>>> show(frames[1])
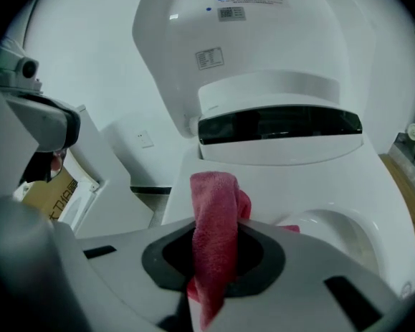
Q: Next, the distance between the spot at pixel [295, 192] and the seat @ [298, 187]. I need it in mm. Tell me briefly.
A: approx 8 mm
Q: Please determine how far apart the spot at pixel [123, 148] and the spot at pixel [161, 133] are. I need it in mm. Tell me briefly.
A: Close to 316 mm.
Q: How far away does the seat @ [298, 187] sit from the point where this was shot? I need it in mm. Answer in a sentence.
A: The seat @ [298, 187] sits about 113 mm away.
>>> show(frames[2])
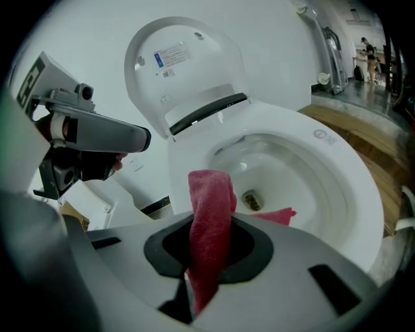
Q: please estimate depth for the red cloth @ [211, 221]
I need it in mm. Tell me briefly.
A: Looks like 68 mm.
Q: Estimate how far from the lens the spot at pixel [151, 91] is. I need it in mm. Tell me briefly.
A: Approximately 296 mm.
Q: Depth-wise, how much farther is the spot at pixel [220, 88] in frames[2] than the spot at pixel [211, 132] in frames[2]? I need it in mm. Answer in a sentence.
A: It's 48 mm deeper.
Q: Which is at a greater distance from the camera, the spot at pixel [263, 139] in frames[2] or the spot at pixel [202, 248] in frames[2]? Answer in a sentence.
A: The spot at pixel [263, 139] in frames[2] is farther.
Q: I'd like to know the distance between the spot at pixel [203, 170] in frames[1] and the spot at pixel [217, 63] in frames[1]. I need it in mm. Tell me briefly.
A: Looks like 190 mm.
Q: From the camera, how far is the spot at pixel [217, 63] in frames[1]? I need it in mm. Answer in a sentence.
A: That's 148 mm.
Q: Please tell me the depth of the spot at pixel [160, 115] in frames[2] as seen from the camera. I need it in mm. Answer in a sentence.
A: It's roughly 335 mm from the lens.
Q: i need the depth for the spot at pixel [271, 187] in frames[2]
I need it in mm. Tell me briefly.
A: 329 mm from the camera.
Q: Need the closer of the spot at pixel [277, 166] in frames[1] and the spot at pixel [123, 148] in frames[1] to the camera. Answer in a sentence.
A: The spot at pixel [277, 166] in frames[1] is in front.
